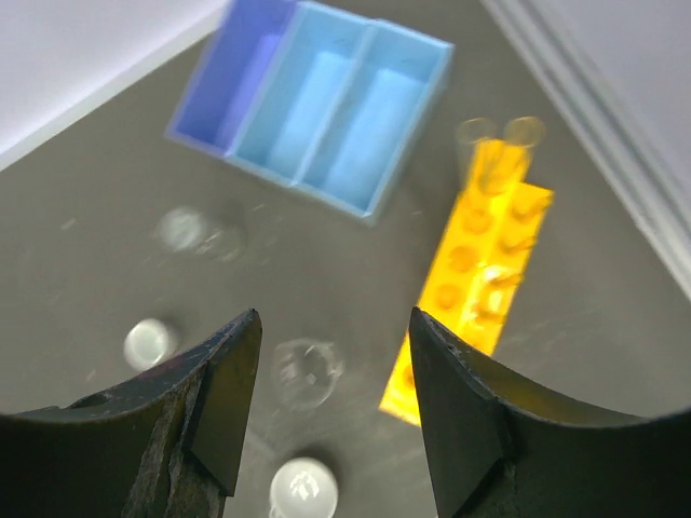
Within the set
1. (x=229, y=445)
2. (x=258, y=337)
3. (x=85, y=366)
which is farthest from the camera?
(x=85, y=366)

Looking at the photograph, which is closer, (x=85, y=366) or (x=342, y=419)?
(x=342, y=419)

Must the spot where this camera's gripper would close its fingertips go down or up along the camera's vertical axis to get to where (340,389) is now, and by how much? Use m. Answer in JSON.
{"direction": "down", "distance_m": 0.107}

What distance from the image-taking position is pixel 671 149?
412mm

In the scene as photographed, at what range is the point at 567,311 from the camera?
393 mm

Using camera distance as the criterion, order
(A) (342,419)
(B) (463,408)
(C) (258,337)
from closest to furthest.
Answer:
(B) (463,408) < (C) (258,337) < (A) (342,419)

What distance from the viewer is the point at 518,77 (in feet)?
1.406

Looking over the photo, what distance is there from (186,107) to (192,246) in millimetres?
144

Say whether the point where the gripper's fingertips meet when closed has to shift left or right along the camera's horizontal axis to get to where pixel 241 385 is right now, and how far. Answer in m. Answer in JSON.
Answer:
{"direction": "left", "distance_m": 0.026}

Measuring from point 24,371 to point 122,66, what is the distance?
1.297 feet

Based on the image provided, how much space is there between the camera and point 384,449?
41.1 cm

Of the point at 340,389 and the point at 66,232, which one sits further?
the point at 66,232

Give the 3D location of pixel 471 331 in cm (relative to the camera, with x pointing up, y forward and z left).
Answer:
(-6.4, 38.8, -11.6)

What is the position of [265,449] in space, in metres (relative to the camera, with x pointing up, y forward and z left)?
(-0.193, 0.435, 0.083)

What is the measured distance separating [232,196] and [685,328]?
0.462m

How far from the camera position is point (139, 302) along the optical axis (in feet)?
1.593

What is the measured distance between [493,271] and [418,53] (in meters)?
0.216

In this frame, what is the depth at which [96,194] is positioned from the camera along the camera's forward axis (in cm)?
51.7

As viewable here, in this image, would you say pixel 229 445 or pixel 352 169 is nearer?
pixel 229 445

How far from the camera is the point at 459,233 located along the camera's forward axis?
332mm

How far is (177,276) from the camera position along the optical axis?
1.573 ft

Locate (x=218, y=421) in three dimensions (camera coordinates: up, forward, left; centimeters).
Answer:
(-3.7, 9.7, 2.9)

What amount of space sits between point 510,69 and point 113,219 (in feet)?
1.569

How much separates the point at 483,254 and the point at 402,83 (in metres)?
0.224

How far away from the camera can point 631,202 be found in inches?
15.80

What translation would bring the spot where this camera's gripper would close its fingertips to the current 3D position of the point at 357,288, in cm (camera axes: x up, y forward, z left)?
(-0.7, 28.7, -1.6)

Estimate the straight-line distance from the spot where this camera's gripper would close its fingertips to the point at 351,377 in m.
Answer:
0.293
